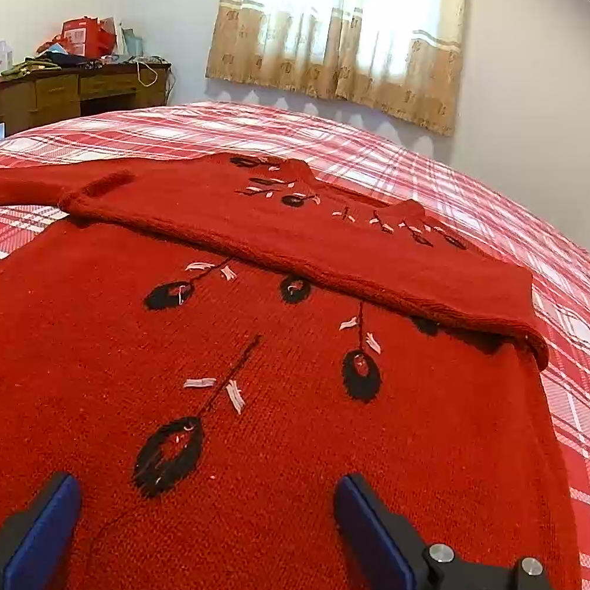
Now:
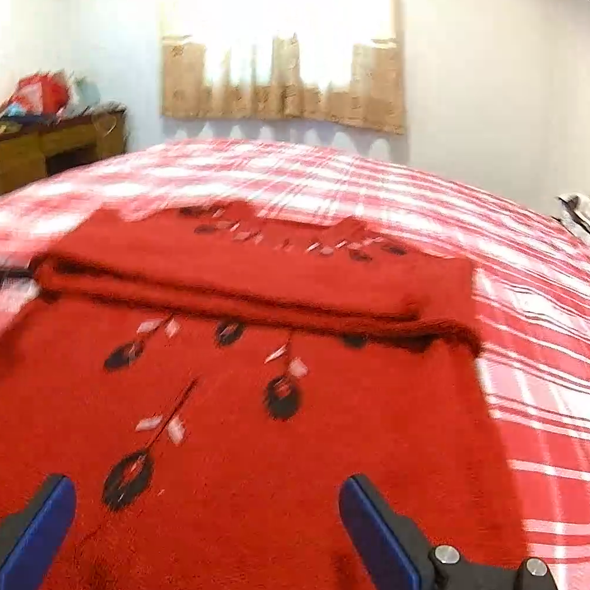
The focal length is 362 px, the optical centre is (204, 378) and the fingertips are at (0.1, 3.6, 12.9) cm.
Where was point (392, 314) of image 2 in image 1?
[465, 305]
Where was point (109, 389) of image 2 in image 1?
[151, 332]
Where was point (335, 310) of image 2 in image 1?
[407, 290]
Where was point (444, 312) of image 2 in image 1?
[515, 314]
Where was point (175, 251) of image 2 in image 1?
[228, 197]
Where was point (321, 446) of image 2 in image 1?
[403, 439]
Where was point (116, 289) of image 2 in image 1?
[160, 224]
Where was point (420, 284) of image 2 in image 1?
[487, 281]
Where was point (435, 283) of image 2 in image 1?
[501, 283]
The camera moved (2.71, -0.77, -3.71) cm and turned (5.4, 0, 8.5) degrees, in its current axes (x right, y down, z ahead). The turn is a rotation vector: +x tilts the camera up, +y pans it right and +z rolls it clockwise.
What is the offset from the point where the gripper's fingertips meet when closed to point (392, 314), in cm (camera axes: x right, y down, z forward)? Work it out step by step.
Match in image 1: (465, 305)
Lens distortion: too large to triangulate
Estimated depth ≈ 21.9 cm
Right of the camera ≈ 12.8 cm
Down from the camera ≈ -4.3 cm
From the fingertips = (right, down, depth) − fingertips = (12.8, -4.3, 21.9) − (0.1, 3.6, 12.9) = (12.7, -7.9, 9.0) cm
Between the fingers? no
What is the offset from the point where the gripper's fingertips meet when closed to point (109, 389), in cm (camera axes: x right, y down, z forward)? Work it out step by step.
Match in image 1: (151, 332)
Lens distortion: small
Without the rotation = (151, 332) rotated by (-5.4, 0, -8.5) degrees = (148, 374)
Parallax in x = 148 − 109 = 39 px
Pixels from centre = 148 − 204 = -56 px
Depth = (focal length × move right − pixels from centre × move ahead) / parallax = (362 × 2.71 − (-56) × (-3.71)) / 39 = (981.02 − 207.76) / 39 = 773.26 / 39 = 19.8 cm
Right of the camera ≈ -5.4 cm
Down from the camera ≈ 0.6 cm
From the fingertips = (right, down, depth) − fingertips = (-5.4, 0.6, 19.8) − (0.1, 3.6, 12.9) = (-5.5, -3.0, 6.9) cm
Between the fingers? no
